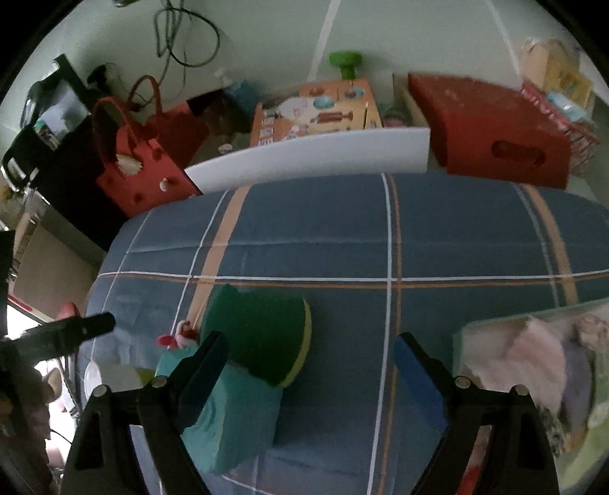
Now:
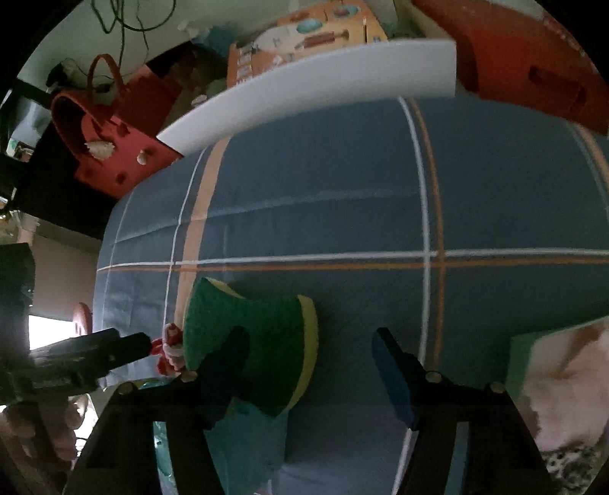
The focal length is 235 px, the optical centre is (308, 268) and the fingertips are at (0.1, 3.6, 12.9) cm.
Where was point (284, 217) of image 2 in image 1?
[292, 251]
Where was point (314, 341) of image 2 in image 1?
[309, 335]
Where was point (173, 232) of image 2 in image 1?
[194, 252]
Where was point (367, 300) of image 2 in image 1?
[347, 309]
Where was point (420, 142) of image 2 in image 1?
[391, 206]
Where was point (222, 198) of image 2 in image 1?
[242, 231]
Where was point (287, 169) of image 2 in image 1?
[296, 218]
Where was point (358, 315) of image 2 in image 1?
[339, 319]
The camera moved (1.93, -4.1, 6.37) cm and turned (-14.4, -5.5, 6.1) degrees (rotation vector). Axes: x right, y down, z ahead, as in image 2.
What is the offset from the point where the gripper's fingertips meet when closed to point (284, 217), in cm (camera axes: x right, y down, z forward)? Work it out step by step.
Match in image 1: (292, 251)
Lens distortion: small
With the camera's turn undone = (292, 251) rotated by (14.4, 5.5, -6.1) degrees = (309, 190)
Shift in y = 190 - 217 = -27 px
Pixels from centre = 190 - 268 = -78 px
Depth = (focal length × move down - pixels from centre × move ahead) / shift = (235 × (-4.1) - (-78) × 6.37) / (-27) = (-963.5 - (-496.86)) / (-27) = -466.64 / (-27) = 17.3 cm
Right of the camera = (x - centre x) × depth / focal length = (284 - 308) × 17.3 / 235 = -1.8 cm
Down from the camera = (y - centre y) × depth / focal length = (217 - 268) × 17.3 / 235 = -3.8 cm
Offset = (right, down, depth) - fingertips = (-1.8, -3.8, 17.3) - (0.1, 3.6, 12.9) = (-1.9, -7.4, 4.4) cm
Between the fingers? no
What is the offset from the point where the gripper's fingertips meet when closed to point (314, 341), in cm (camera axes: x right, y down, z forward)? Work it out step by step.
Match in image 1: (309, 335)
Lens distortion: small
With the camera's turn undone = (309, 335) rotated by (14.4, 5.5, -6.1) degrees = (335, 273)
Shift in y = 273 - 341 = -68 px
Pixels from centre = 273 - 268 = 5 px
Depth = (focal length × move down - pixels from centre × move ahead) / shift = (235 × (-4.1) - 5 × 6.37) / (-68) = (-963.5 - 31.85) / (-68) = -995.35 / (-68) = 14.6 cm
Right of the camera ≈ 0.4 cm
Down from the camera ≈ 4.7 cm
Offset = (right, down, depth) - fingertips = (0.4, 4.7, 14.6) - (0.1, 3.6, 12.9) = (0.3, 1.1, 1.7) cm
Between the fingers? maybe
